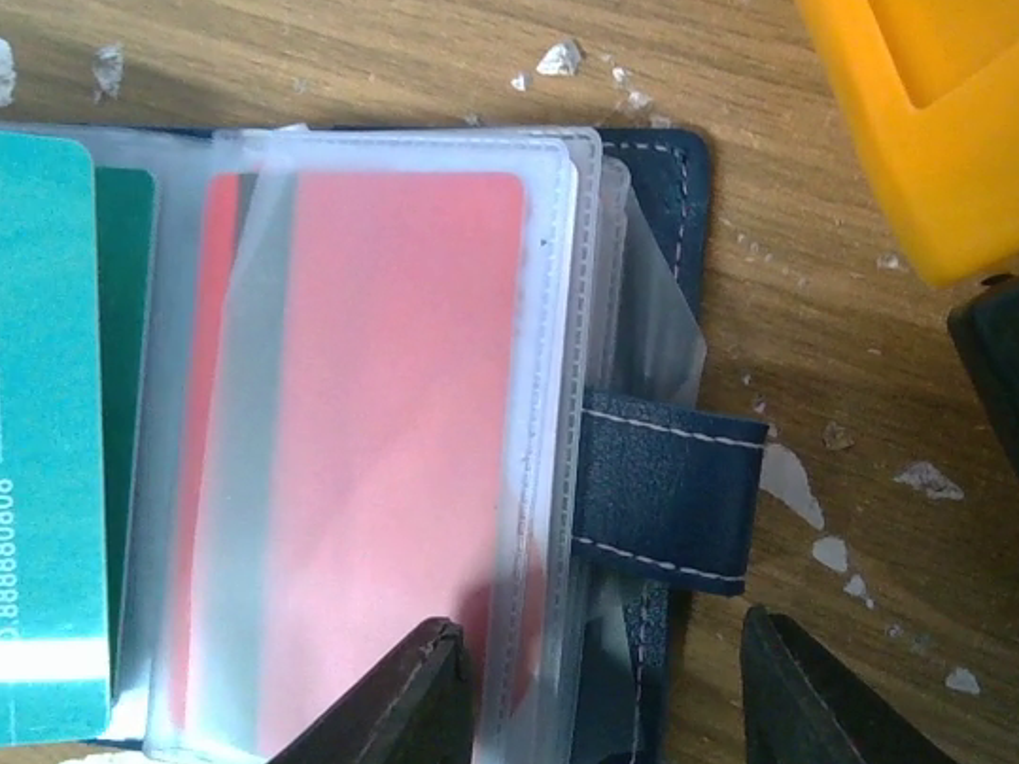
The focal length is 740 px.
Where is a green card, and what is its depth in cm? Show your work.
Position in the image: (53, 619)
Edges: (52, 138), (52, 740)
Size in the image = 740 - 138 = 602 px
True size ≈ 8.7 cm
Depth = focal length * true size / size in the image = 740 * 8.7 / 602 = 10.7 cm
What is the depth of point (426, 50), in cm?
11.5
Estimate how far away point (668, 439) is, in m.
0.090
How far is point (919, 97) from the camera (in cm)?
6.7
